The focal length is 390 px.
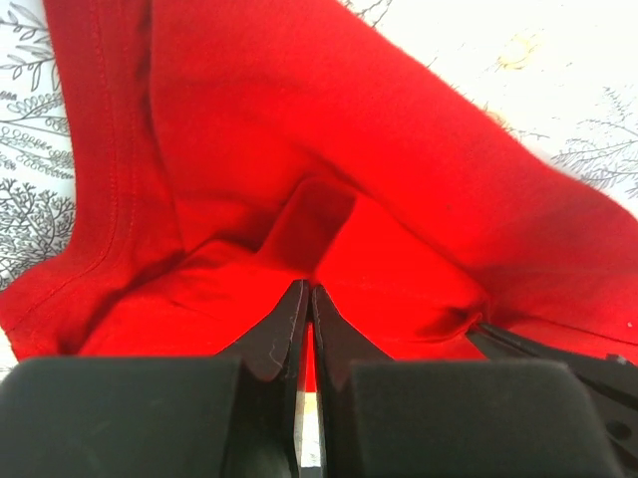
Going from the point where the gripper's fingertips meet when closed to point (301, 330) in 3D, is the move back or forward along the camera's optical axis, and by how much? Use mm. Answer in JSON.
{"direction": "back", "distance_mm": 52}

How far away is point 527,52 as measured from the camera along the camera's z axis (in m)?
0.160

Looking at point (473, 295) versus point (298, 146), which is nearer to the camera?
point (298, 146)

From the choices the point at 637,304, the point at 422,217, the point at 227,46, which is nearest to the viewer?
the point at 227,46

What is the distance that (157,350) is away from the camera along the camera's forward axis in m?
0.195

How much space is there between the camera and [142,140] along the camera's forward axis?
141mm

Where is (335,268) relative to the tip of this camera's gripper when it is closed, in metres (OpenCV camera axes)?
(0.013, -0.006, 0.039)

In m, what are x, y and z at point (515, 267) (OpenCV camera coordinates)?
(0.131, 0.016, 0.249)

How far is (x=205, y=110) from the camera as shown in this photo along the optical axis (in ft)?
0.446

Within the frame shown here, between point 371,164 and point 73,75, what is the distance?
0.114 metres

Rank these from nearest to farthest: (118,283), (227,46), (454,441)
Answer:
(454,441) < (227,46) < (118,283)

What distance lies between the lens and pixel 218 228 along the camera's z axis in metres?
0.173

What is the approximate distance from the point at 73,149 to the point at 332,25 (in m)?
0.099

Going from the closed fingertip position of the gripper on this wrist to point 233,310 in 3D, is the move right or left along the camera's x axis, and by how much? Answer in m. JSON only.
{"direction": "left", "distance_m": 0.037}

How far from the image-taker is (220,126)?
141 millimetres

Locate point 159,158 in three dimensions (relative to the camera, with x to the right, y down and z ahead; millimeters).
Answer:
(-57, -32, 147)

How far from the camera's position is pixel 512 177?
0.194 m

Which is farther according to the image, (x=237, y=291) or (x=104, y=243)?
(x=237, y=291)

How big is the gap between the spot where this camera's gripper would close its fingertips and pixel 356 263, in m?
0.050

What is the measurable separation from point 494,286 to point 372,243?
4.55 inches

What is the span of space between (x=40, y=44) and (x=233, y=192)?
7.8 centimetres

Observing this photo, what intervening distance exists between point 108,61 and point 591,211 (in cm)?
25.7

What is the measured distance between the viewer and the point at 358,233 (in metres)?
0.185

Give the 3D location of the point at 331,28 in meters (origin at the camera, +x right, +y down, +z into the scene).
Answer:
(0.007, -0.072, 0.131)

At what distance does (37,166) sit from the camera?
0.142 meters

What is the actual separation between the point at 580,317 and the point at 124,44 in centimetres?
35.7

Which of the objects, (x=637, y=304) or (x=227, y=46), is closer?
(x=227, y=46)
